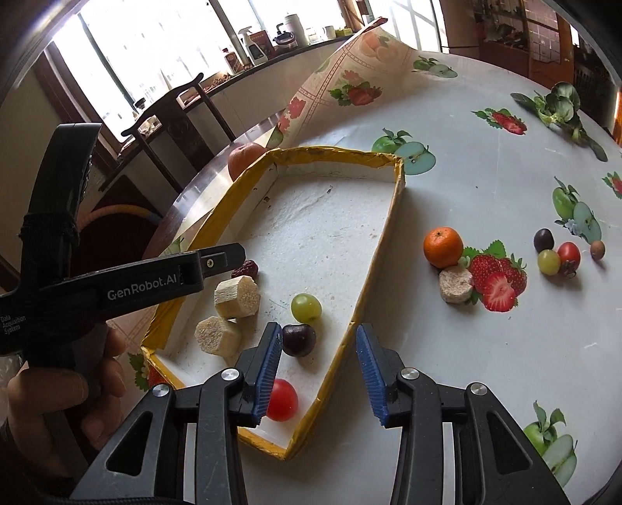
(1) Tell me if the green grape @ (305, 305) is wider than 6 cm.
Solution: no
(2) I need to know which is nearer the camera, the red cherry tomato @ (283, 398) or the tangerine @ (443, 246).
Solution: the red cherry tomato
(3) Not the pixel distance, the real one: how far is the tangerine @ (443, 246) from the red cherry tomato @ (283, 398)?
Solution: around 16.5 cm
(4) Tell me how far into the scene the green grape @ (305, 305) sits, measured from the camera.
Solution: around 18.7 cm
